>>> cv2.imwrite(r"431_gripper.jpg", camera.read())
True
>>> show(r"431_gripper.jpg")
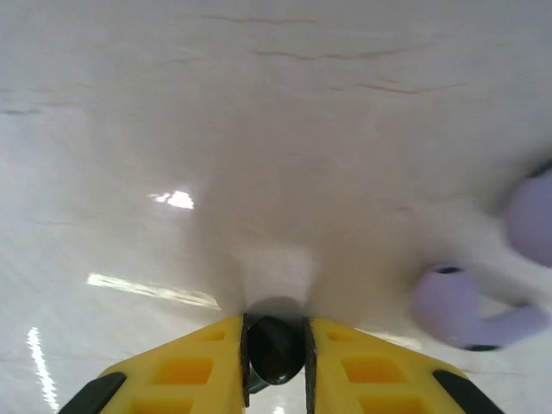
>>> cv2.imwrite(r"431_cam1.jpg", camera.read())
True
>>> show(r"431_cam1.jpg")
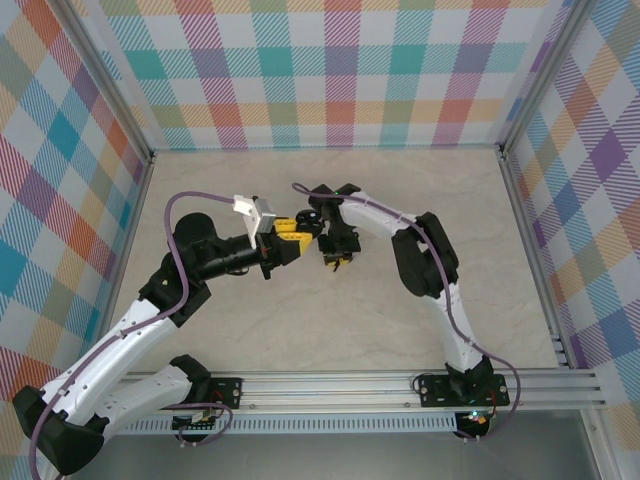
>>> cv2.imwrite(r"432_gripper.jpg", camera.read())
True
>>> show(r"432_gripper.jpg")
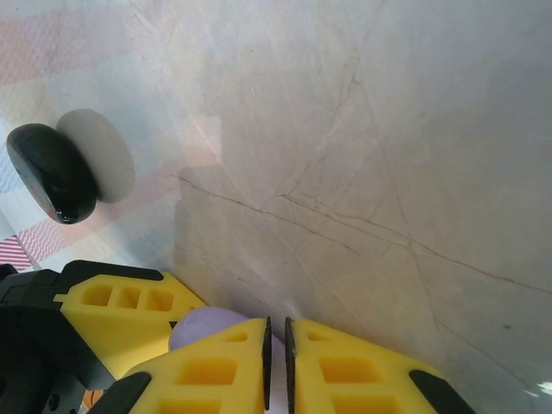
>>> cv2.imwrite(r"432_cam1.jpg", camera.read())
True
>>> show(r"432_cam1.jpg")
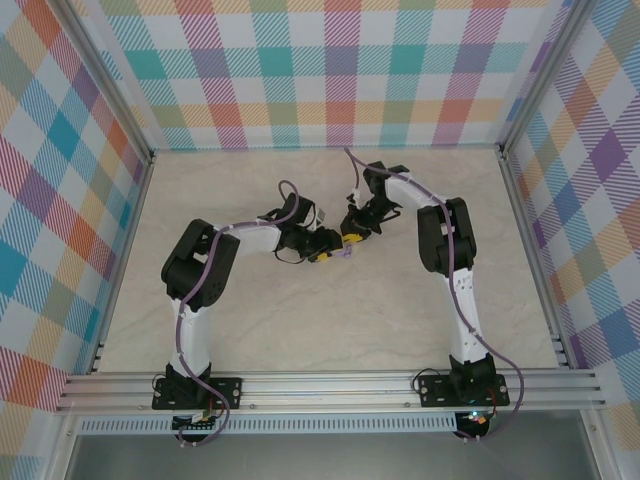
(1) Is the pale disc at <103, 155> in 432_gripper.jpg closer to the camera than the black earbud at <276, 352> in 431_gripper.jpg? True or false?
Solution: false
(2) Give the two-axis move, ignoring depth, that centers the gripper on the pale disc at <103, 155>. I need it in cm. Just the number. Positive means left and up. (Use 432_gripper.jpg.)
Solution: [+7.0, +3.1]
